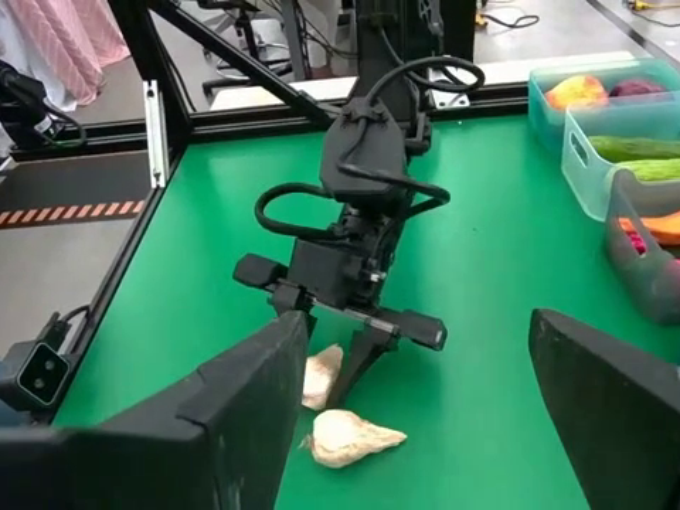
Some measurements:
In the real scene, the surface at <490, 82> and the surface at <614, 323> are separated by 490 mm, point to point.
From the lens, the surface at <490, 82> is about 748 mm away.
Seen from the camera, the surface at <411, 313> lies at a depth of 362 mm.
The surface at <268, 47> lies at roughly 2772 mm from the camera.
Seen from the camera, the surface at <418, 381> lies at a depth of 397 mm.
